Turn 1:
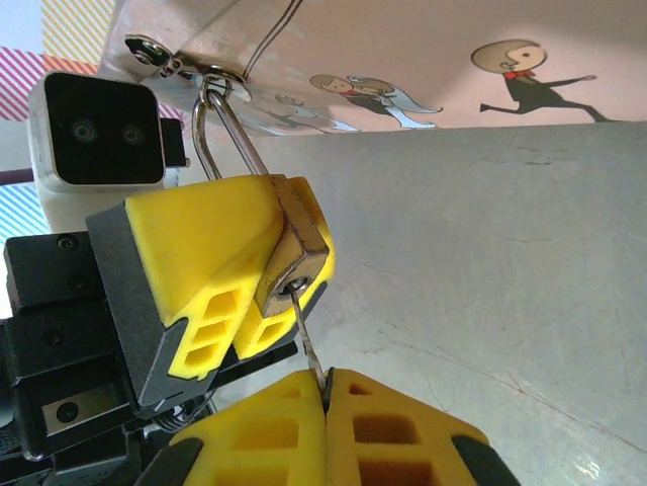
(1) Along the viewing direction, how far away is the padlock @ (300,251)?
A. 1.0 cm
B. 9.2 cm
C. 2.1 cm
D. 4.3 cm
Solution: B.
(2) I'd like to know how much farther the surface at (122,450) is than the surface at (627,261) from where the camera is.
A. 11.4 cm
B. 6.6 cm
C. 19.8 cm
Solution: A.
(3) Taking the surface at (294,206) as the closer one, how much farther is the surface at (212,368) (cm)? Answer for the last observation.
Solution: 2.8 cm
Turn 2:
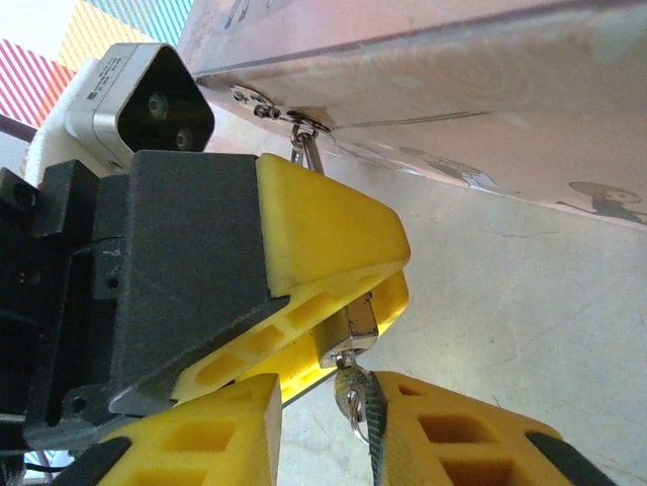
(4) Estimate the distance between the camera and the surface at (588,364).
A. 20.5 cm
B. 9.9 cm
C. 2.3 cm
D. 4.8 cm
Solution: B.
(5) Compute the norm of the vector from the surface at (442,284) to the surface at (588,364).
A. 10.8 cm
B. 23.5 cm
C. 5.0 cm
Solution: C.
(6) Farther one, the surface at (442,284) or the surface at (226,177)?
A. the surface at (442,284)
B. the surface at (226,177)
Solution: A.
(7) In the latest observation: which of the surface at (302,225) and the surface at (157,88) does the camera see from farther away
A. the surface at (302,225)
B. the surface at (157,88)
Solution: B.
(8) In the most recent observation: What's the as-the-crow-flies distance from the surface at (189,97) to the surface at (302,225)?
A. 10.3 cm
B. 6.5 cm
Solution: A.
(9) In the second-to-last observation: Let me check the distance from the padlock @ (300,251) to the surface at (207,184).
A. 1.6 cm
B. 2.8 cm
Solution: B.
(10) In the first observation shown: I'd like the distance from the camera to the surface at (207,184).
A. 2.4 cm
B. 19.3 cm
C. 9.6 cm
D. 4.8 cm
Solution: C.
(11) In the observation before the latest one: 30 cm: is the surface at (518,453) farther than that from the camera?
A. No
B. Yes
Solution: A.
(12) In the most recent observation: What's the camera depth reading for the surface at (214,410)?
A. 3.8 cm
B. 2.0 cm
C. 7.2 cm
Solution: C.
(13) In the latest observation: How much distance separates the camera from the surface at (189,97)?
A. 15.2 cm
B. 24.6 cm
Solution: A.
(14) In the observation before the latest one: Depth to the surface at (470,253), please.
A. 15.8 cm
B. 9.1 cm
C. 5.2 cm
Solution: A.
